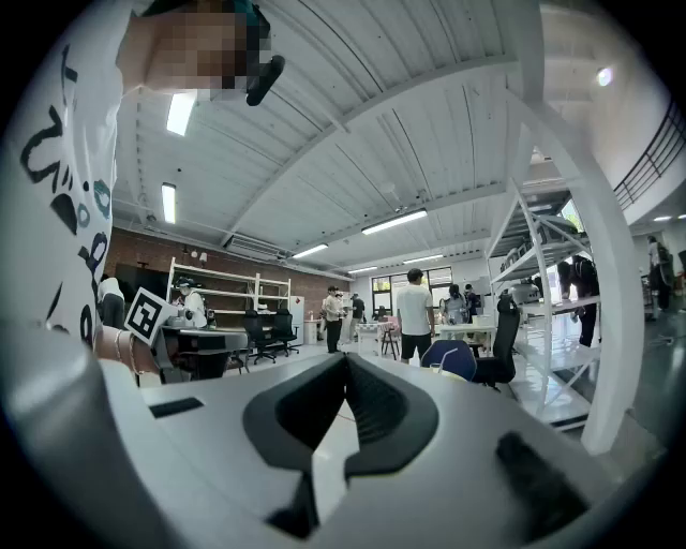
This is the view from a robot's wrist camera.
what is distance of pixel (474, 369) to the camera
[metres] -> It's roughly 0.950 metres from the lens.
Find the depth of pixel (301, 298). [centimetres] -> 510.7 centimetres, roughly.
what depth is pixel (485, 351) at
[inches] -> The depth is 105.8 inches.
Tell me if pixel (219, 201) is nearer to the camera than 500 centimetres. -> Yes.
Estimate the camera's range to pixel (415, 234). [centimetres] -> Depth: 394.5 centimetres.
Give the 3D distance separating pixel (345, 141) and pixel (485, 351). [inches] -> I get 180.4 inches.
